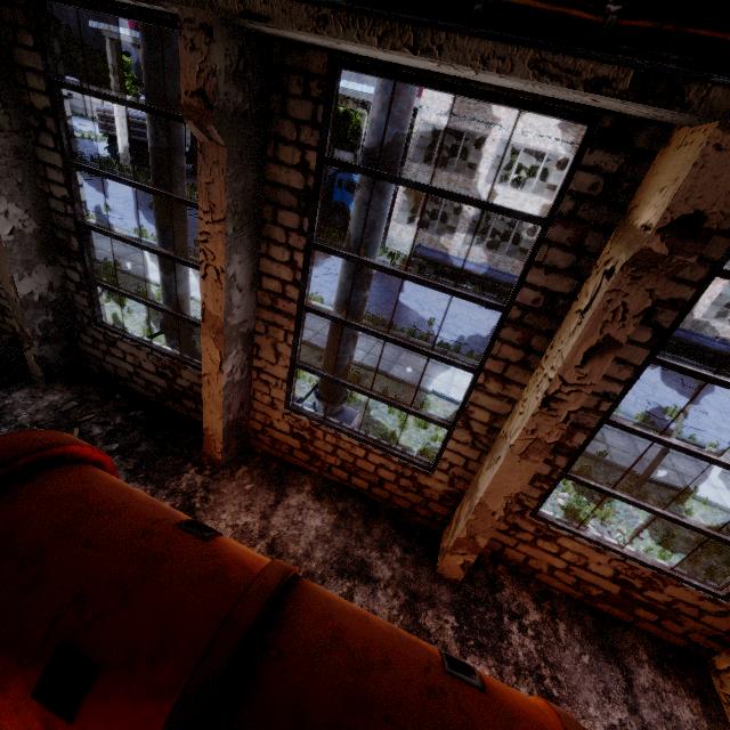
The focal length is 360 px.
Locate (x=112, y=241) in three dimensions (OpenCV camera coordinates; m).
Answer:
(-11.00, -5.39, 15.90)

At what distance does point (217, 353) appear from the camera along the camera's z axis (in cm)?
553

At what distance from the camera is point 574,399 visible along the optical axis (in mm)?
3961

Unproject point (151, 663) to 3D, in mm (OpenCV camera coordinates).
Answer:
(-1681, 2345, 2869)

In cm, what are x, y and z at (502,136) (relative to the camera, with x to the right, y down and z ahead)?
(738, -1229, 1961)

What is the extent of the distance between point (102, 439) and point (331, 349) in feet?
15.3

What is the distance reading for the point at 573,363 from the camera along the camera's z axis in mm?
3797

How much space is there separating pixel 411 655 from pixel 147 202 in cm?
2603

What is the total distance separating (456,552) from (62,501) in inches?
202

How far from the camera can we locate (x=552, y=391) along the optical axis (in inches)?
158

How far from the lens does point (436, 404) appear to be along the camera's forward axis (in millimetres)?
11023

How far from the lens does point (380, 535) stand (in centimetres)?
634

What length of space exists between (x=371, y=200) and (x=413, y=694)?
5.78 m

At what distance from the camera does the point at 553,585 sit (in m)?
6.34

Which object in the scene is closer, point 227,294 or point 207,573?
point 207,573

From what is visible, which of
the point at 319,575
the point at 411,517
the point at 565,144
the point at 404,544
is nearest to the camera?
the point at 319,575

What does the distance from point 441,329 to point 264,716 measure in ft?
46.8

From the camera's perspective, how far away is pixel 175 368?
7270mm

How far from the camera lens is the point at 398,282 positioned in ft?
64.8

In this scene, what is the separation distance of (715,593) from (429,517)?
13.8 ft

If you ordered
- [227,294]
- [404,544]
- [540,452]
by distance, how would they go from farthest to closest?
[404,544] → [227,294] → [540,452]

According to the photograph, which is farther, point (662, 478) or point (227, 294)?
point (662, 478)

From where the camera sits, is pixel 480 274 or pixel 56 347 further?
pixel 480 274
